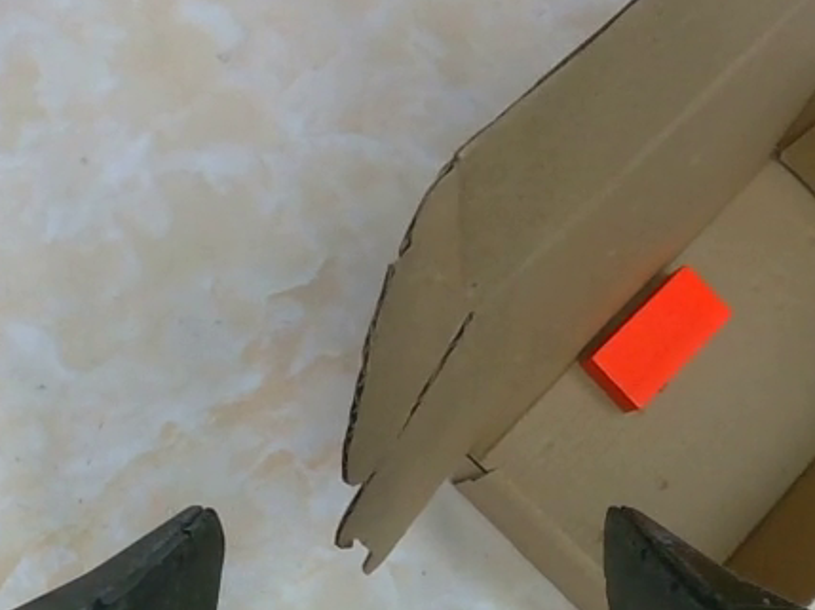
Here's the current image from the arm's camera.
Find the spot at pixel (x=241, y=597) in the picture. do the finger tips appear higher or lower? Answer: Higher.
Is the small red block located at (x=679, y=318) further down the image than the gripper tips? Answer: No.
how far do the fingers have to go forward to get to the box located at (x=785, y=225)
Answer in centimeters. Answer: 18.1 centimeters.
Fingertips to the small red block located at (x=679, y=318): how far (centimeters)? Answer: 17.5 centimeters.
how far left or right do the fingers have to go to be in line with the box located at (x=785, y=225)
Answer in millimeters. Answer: 145 millimeters to the right.
